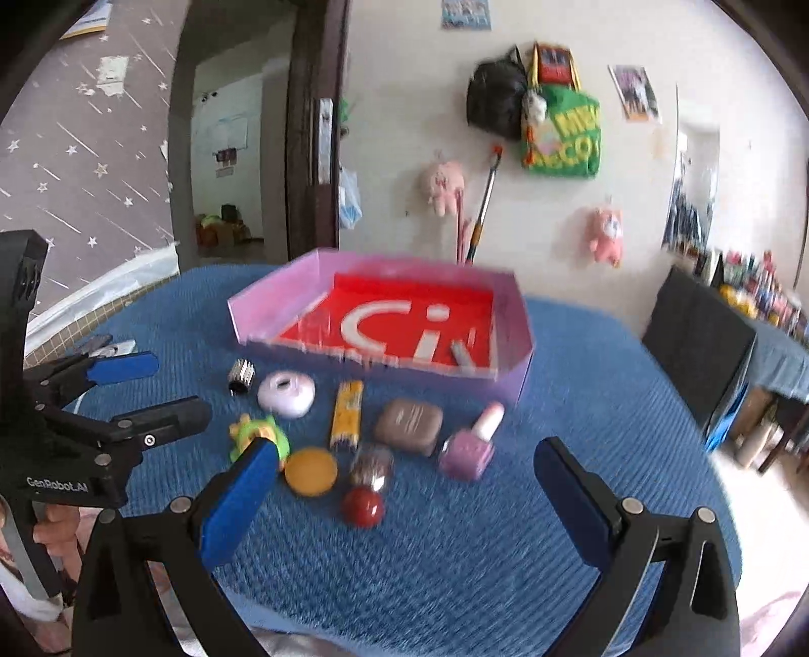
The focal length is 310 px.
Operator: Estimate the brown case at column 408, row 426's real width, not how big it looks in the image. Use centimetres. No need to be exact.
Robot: Roughly 5 centimetres.
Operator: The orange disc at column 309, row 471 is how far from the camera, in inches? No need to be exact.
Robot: About 8 inches from the camera.
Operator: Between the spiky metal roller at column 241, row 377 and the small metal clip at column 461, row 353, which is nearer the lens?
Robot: I'd say the spiky metal roller.
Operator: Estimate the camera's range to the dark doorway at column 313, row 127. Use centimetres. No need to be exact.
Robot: 61 centimetres.
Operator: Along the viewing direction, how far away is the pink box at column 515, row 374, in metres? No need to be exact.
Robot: Depth: 0.26 metres.
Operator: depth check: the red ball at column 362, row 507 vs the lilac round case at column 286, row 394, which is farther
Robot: The lilac round case is the farther one.
